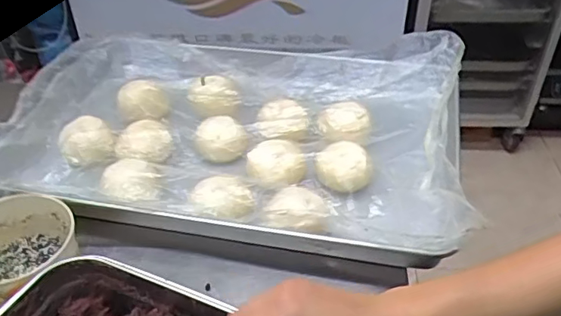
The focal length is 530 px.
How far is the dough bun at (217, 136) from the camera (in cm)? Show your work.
Edges: (193, 139), (248, 139)
Actual size ≈ 7.8 cm
Size in the image = 248 - 193 = 55 px
Depth = focal length * actual size / size in the image = 530 * 7.8 / 55 = 75.2 cm
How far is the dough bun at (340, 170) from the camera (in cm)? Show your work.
Edges: (314, 166), (373, 166)
Actual size ≈ 7.6 cm
Size in the image = 373 - 314 = 59 px
Depth = focal length * actual size / size in the image = 530 * 7.6 / 59 = 68.3 cm
